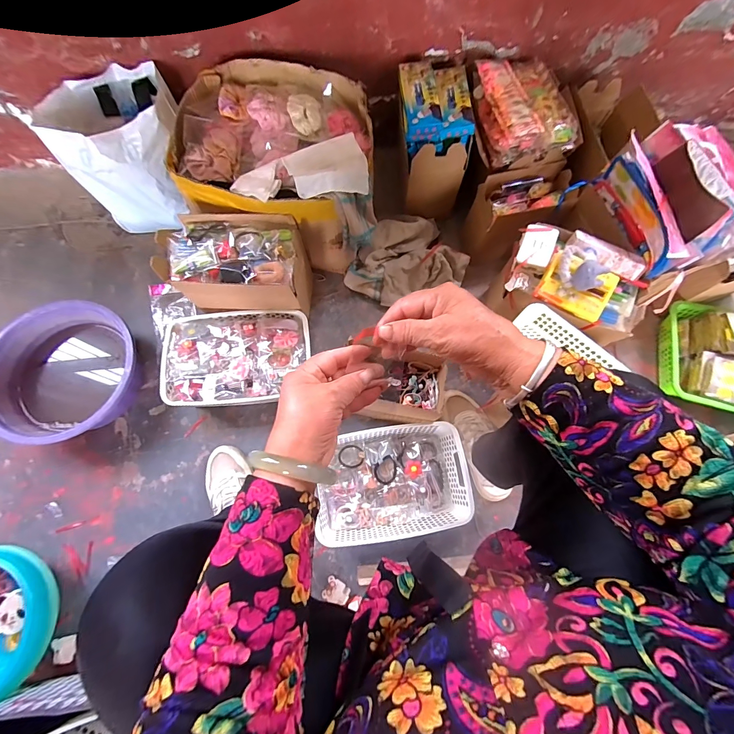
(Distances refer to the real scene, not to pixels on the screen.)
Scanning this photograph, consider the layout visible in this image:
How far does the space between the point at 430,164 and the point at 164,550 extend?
843mm

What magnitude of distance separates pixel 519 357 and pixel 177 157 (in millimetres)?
735

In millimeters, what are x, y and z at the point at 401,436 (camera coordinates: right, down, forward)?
(75, 150, 752)

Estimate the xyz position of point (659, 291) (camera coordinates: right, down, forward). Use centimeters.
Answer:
(59.9, -15.5, 71.4)

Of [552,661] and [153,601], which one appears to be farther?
[153,601]

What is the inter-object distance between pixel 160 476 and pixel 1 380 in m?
0.363

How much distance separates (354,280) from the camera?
871mm

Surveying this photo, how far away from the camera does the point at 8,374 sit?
0.705 metres

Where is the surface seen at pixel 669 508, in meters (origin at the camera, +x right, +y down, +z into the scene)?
(0.220, 0.103, 0.254)

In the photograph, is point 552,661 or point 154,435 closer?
point 552,661

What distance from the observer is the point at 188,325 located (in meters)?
0.743

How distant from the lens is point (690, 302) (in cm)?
82.1

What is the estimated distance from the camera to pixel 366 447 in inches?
29.16

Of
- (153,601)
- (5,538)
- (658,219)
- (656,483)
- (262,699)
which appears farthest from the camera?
(5,538)

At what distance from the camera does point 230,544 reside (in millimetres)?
247

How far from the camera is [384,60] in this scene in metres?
0.799

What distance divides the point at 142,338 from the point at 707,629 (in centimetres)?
96.5

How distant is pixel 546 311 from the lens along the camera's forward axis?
2.037ft

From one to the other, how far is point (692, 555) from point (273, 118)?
88.4cm

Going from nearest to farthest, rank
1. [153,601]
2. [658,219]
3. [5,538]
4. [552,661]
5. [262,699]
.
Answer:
[552,661], [262,699], [153,601], [658,219], [5,538]

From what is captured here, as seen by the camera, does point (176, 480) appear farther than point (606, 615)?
Yes

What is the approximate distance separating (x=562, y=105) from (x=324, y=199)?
1.912ft

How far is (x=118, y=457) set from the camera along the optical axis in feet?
2.444
